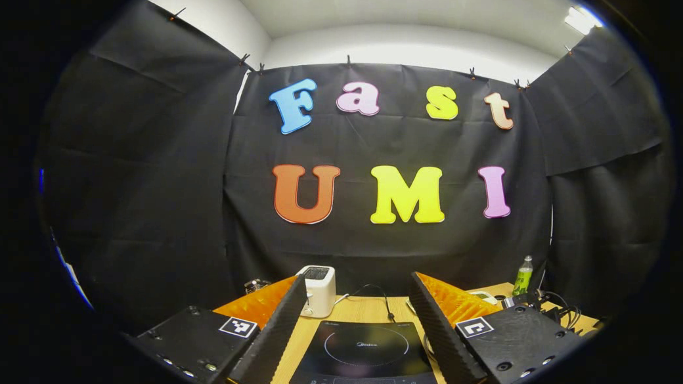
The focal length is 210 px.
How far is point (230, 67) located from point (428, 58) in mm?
1383

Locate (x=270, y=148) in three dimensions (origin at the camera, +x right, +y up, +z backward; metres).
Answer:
(-0.356, 0.242, -0.977)

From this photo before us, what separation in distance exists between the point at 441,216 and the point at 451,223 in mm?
61

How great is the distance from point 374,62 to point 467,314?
4.796ft

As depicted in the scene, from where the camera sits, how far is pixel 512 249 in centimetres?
77.2

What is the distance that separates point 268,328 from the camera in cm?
7.4

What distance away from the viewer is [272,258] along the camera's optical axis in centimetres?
88.2

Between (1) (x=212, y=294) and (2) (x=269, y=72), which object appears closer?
(1) (x=212, y=294)

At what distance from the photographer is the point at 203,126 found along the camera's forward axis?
776 mm

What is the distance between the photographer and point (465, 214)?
839mm

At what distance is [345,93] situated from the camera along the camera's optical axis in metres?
1.016

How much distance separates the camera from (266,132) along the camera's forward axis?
0.992 m

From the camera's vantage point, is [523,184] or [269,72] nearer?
[523,184]

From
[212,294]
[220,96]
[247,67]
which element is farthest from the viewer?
[247,67]

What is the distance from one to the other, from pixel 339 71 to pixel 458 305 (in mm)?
1289

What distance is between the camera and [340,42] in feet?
4.527

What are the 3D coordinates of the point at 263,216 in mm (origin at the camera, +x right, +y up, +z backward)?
(-362, -127, -913)
